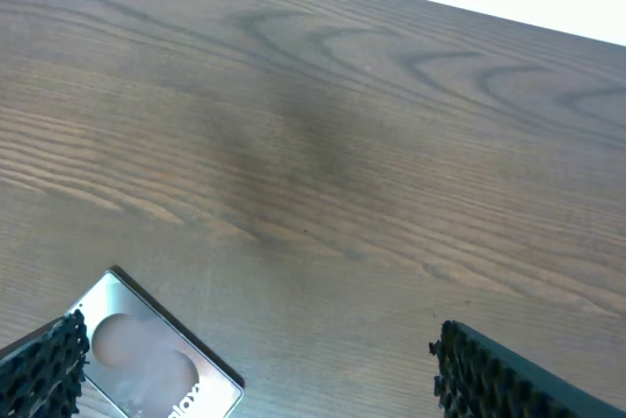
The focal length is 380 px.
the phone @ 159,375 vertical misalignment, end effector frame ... 8 in down
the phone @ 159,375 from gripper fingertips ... 10 in
